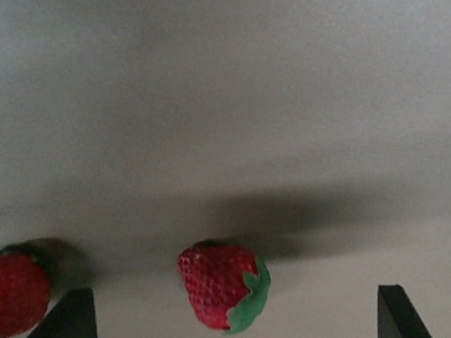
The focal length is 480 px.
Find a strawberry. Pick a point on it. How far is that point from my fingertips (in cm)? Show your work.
Where the fingertips would meet: pixel (237, 296), depth: about 16.4 cm
Strawberry: pixel (225, 280), depth: about 17.8 cm
Forward = object depth - fingertip depth = 17.8 - 16.4 = 1.4 cm
Right of the fingertips: about -0.5 cm
Down from the fingertips: about -0.1 cm
Distance = sqrt(forward^2 + right^2 + down^2) = sqrt(1.4^2 + (-0.5)^2 + (-0.1)^2) = 1.5 cm
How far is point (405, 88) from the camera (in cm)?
17.7
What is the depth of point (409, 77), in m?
0.18
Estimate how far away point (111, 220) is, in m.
0.19
